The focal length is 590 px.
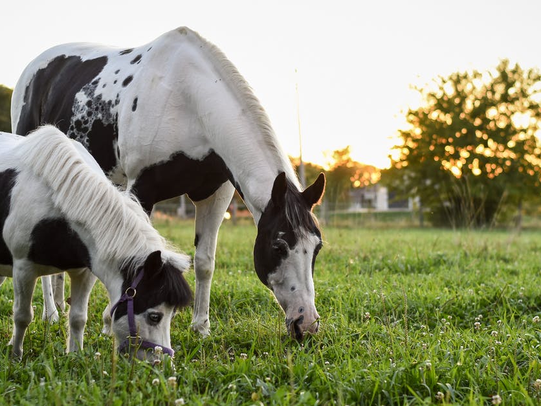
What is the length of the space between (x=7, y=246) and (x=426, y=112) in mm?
24845

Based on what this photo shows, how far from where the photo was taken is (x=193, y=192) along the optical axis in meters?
4.44

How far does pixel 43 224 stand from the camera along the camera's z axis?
10.2 feet

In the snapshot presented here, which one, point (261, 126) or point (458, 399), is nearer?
point (458, 399)

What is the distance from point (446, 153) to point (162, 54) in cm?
2252

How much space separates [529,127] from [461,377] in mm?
24841

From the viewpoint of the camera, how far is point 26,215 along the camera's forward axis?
3.14 m

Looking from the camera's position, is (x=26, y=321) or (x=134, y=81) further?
(x=134, y=81)

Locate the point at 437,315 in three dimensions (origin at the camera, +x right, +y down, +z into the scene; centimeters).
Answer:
(122, 82, 437)

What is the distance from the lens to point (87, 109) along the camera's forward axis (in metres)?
4.60

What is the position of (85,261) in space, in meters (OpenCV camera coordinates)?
(-0.98, 0.31, 3.12)

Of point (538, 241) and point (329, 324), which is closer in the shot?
point (329, 324)

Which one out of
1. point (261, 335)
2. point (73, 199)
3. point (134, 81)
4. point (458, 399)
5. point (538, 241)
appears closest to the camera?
point (458, 399)

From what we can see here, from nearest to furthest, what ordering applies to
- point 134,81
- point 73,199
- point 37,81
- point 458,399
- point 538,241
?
1. point 458,399
2. point 73,199
3. point 134,81
4. point 37,81
5. point 538,241

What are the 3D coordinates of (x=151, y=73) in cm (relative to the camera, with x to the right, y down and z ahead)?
(-87, -95, 432)

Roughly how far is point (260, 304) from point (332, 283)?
1005mm

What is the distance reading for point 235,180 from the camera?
3909 mm

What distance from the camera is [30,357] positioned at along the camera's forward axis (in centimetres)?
335

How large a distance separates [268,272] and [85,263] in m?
1.07

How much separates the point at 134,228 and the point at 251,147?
111cm

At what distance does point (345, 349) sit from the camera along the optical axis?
3.32 m

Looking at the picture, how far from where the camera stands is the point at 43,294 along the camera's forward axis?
4986 mm

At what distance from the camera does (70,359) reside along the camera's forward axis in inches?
117
